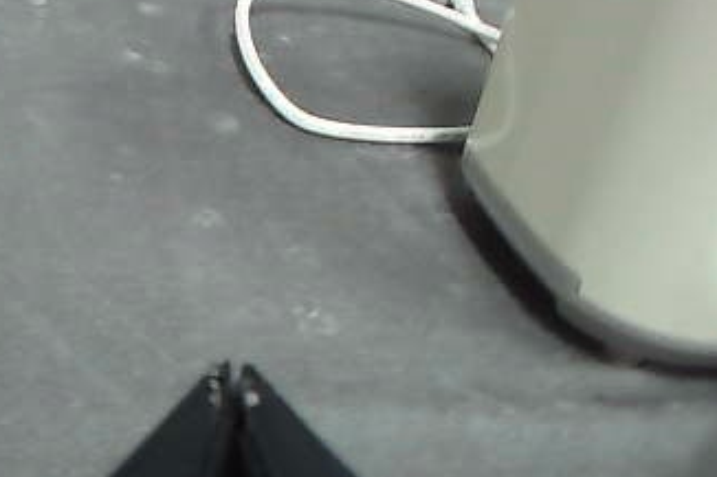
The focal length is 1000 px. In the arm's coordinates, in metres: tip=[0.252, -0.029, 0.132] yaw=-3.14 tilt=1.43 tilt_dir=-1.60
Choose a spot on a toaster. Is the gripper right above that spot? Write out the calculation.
Toaster: pixel (691, 150)
Where the gripper would land: below the picture
Gap right in the picture: about 0.152 m
Gap up in the picture: about 0.180 m
Picture right, in the arm's axes = (cos(yaw), sin(yaw)) = (cos(-3.14), sin(-3.14)) = (-1.000, -0.002)
Picture up, in the arm's axes = (-sin(yaw), cos(yaw)) = (0.002, -1.000)
Move = gap right * picture right + gap up * picture up = 0.152 * (-1.000, -0.002) + 0.180 * (0.002, -1.000) = (-0.152, -0.180) m
Target = tip + move = (0.252, -0.029) + (-0.152, -0.180) = (0.100, -0.209) m
Length of the move = sqrt((-0.152)^2 + (-0.180)^2) = 0.236 m
Lined up (within 0.02 m)? 0.236 >= 0.02, so no
